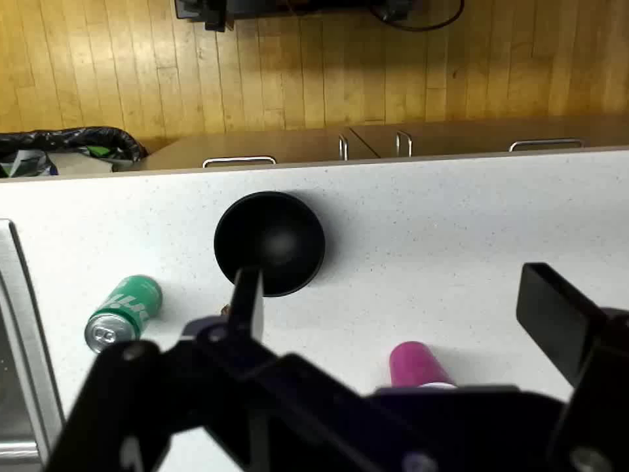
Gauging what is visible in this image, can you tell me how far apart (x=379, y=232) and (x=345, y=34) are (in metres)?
0.908

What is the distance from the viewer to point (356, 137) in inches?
46.85

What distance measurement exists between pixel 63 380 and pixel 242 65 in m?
0.982

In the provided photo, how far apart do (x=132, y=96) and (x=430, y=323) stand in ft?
3.670

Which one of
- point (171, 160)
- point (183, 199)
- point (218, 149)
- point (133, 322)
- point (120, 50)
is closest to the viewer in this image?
point (133, 322)

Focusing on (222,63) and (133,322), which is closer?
(133,322)

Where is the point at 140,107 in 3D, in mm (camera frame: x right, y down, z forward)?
(-503, -370, 1376)

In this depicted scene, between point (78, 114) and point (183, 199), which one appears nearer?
point (183, 199)

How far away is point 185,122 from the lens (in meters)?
1.391

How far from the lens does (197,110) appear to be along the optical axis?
1379 mm

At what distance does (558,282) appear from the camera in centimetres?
14.4

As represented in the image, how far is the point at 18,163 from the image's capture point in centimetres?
93.4

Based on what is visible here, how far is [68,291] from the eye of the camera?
59.6 cm

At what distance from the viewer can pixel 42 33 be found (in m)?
1.302

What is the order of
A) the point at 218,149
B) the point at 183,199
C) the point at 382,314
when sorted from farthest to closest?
the point at 218,149, the point at 382,314, the point at 183,199

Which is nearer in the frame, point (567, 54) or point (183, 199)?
point (183, 199)

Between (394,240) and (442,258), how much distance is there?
0.219 ft

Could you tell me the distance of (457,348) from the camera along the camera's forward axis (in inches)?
25.51

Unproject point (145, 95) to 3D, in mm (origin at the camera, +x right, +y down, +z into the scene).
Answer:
(-483, -402, 1363)

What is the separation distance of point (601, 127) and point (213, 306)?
3.384ft

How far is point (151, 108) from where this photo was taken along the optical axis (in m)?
1.377

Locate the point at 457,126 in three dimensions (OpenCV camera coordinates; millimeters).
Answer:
(375, -287, 1276)

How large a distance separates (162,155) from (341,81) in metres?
0.590
